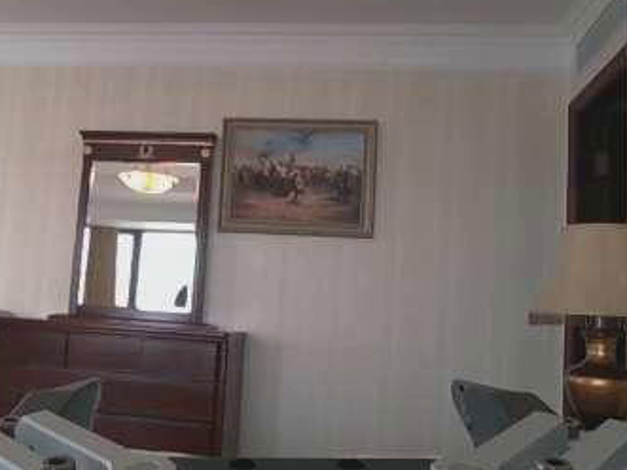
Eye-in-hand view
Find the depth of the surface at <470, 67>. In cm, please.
About 371.4cm.
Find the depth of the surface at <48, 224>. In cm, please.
About 375.2cm.
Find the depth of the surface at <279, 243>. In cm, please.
About 367.5cm.
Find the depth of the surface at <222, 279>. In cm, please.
About 367.1cm.
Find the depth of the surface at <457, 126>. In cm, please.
About 368.7cm.
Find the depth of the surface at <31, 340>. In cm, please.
About 324.9cm.
